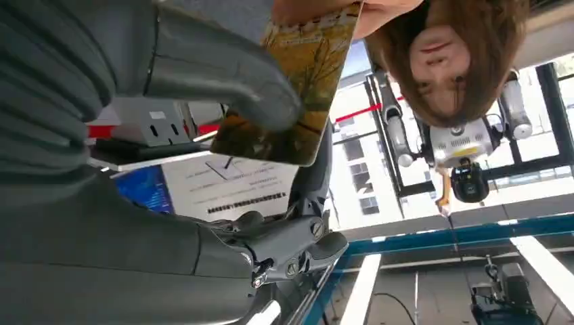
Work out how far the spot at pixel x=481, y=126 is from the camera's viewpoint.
Somewhere near 143.3 cm.
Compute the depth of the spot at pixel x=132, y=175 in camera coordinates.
Somewhere near 430.7 cm.
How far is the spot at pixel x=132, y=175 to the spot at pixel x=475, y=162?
Somewhere around 429.5 cm.
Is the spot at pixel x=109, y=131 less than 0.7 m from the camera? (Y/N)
N.
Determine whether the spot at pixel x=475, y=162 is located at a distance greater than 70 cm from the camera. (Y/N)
Y.
